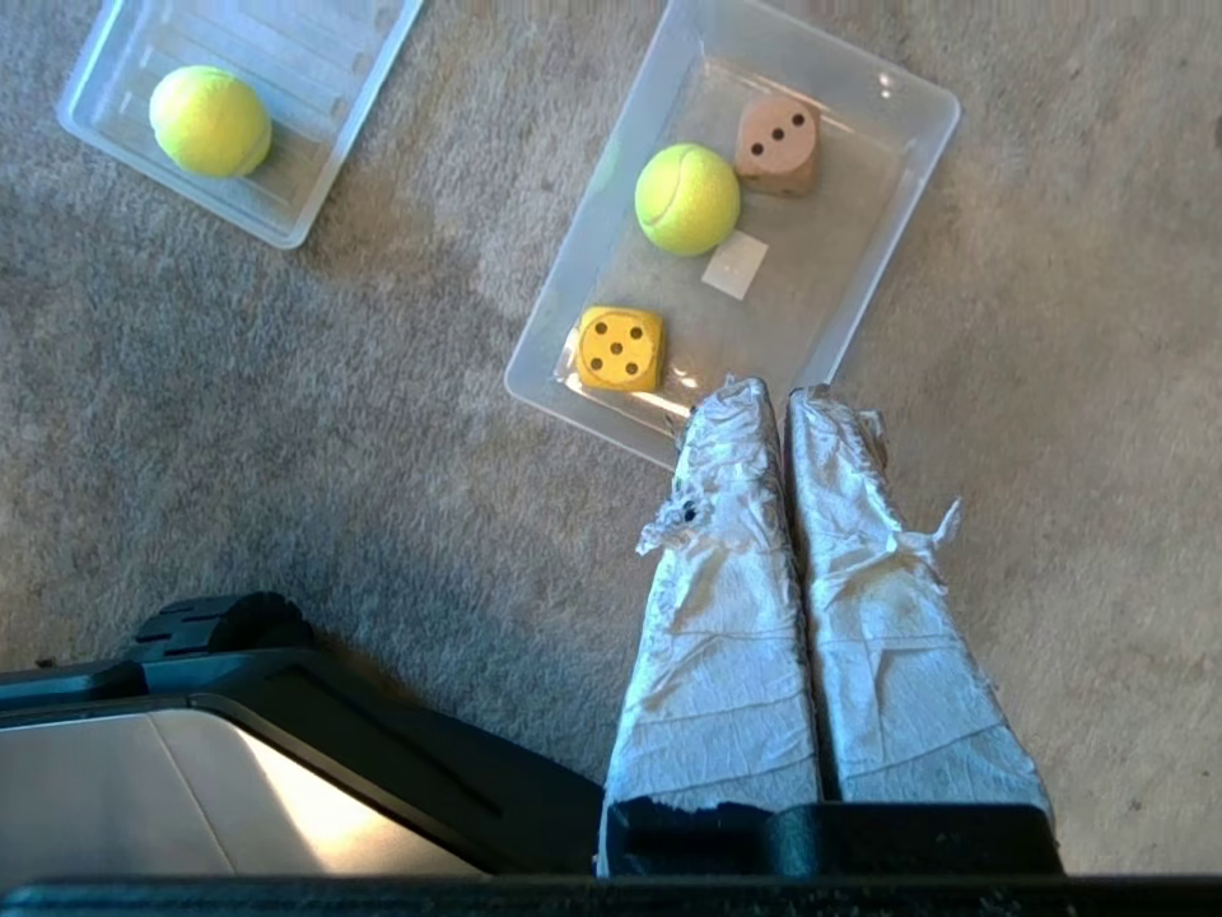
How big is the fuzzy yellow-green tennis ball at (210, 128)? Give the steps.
Real size ≈ 6.4 cm
Endpoints: (210, 66), (210, 175)
Size in pixels = 175 − 66 = 109 px
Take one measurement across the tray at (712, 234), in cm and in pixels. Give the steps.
Real size ≈ 20.2 cm
Endpoints: (592, 178), (866, 306)
Size in pixels = √((866 − 592)² + (306 − 178)²) = 302 px
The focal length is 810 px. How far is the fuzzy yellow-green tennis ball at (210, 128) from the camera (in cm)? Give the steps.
Depth = focal length × real size / size in pixels = 810 × 6.4 / 109 = 47.6 cm
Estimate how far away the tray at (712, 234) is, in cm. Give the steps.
Depth = focal length × real size / size in pixels = 810 × 20.2 / 302 = 54.2 cm
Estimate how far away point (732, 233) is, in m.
0.541
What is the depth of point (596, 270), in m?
0.547
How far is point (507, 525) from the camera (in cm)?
56.7
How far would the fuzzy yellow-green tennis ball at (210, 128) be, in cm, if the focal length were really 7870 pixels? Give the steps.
Depth = focal length × real size / size in pixels = 7870 × 6.4 / 109 = 462.1 cm
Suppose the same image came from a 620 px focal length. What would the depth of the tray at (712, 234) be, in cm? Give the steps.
Depth = focal length × real size / size in pixels = 620 × 20.2 / 302 = 41.5 cm
